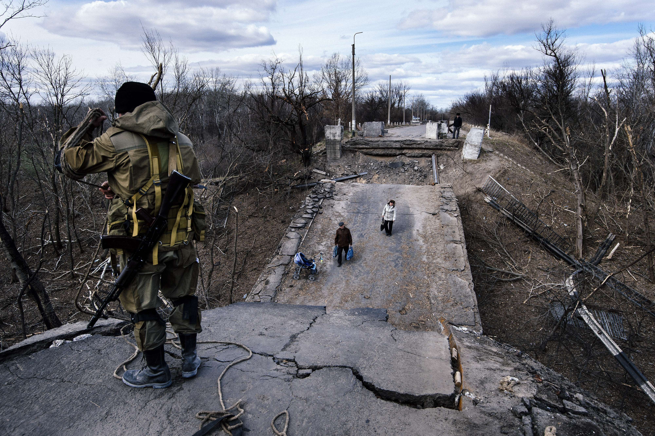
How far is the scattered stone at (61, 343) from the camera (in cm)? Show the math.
Opposite edges: (50, 345), (71, 341)
True size ≈ 19.2 cm
Size in pixels = sqrt((71 - 50)^2 + (345 - 341)^2) = 21 px
Focal length ≈ 360 px
Depth = focal length * true size / size in pixels = 360 * 19.2 / 21 = 329.1 cm
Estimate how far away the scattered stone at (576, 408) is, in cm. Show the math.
Opposite edges: (563, 404), (587, 413)
True size ≈ 17.9 cm
Size in pixels = sqrt((587 - 563)^2 + (413 - 404)^2) = 26 px
Depth = focal length * true size / size in pixels = 360 * 17.9 / 26 = 247.8 cm
